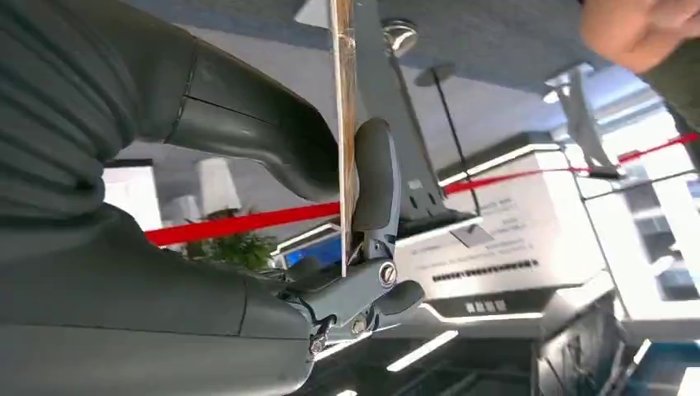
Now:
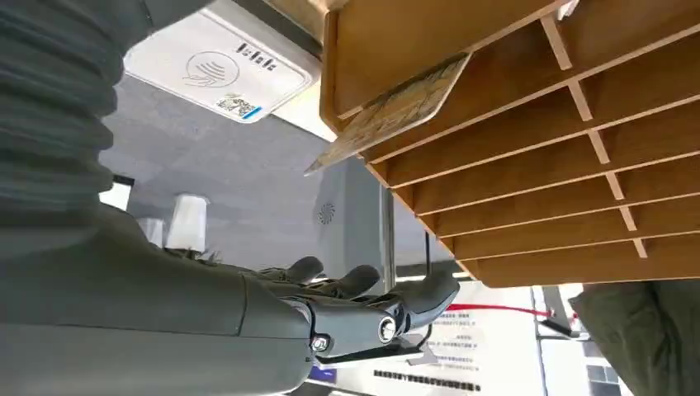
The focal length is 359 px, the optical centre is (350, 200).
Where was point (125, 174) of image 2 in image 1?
[141, 156]
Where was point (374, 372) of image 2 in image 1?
[433, 278]
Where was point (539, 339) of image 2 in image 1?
[583, 201]
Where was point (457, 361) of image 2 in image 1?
[509, 245]
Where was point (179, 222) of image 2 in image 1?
[208, 189]
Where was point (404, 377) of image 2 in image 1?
[463, 274]
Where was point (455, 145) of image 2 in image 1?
out of view
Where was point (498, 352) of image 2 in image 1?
[547, 224]
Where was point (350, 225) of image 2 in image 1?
[373, 114]
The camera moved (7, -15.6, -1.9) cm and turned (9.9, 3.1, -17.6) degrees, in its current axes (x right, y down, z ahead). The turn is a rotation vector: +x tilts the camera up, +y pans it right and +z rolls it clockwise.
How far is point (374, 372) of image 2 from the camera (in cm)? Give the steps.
Match in image 1: (433, 278)
Lens distortion: small
With the camera's turn undone = (433, 278) rotated by (-9.9, -3.1, 17.6) degrees = (379, 364)
Disparity in y = 364 - 372 = -8 px, too small to triangulate
Depth by eye: about 626.4 cm
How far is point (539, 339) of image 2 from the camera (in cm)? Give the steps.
Match in image 1: (583, 201)
Lens distortion: small
With the camera's turn undone = (583, 201) rotated by (-9.9, -3.1, 17.6) degrees = (543, 330)
Disparity in y = 330 - 339 = -9 px, too small to triangulate
Depth by eye: about 552.9 cm
